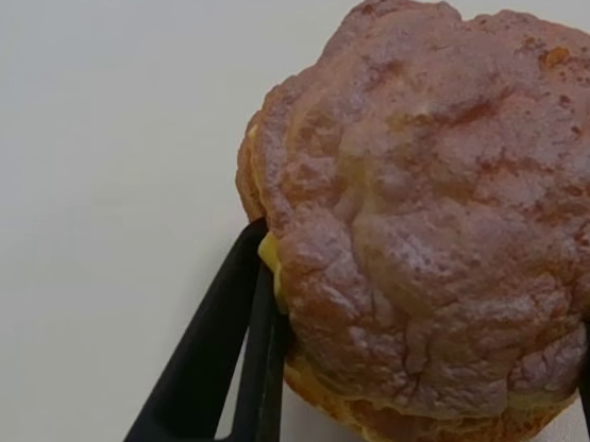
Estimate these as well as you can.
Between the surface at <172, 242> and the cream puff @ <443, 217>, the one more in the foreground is the cream puff @ <443, 217>.
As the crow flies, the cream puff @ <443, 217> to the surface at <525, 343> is two centimetres.
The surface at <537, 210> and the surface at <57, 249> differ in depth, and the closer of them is the surface at <537, 210>.
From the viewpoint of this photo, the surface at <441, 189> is ten centimetres away.
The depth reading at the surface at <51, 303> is eighteen centimetres.
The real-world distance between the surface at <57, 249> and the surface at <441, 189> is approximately thirteen centimetres.
